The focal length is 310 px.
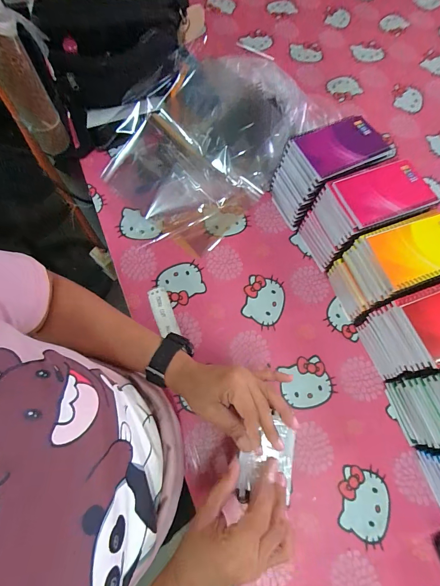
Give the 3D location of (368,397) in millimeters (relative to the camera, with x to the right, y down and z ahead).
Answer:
(227, 161, 469)

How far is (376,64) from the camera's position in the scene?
0.733 meters

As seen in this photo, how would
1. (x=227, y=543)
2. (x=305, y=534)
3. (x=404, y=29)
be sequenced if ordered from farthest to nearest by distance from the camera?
(x=404, y=29) > (x=305, y=534) > (x=227, y=543)

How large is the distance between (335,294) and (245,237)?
0.617 feet

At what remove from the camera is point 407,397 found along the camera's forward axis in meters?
0.429

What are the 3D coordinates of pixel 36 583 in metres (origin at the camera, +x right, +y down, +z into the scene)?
(-0.106, 0.168, 0.176)

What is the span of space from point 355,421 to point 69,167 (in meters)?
0.701

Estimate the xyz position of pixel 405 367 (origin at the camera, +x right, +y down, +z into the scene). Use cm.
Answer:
(24.9, 10.0, 40.9)

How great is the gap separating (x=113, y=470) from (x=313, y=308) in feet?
1.263

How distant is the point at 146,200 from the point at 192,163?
11.5 centimetres

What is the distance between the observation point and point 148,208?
0.571 meters

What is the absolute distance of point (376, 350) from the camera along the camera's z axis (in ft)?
1.533

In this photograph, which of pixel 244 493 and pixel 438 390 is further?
pixel 438 390

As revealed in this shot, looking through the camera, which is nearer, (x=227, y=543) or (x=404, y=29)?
(x=227, y=543)

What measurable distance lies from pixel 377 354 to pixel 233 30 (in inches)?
35.40

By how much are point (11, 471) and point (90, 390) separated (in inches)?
2.83

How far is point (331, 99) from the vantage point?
675 mm

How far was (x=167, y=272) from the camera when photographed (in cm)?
53.5

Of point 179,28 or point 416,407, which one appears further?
point 179,28

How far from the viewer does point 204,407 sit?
12.95 inches

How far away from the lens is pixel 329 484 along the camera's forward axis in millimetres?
428

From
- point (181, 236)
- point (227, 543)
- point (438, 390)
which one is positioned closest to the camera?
point (227, 543)

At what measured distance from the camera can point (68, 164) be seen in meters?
0.623
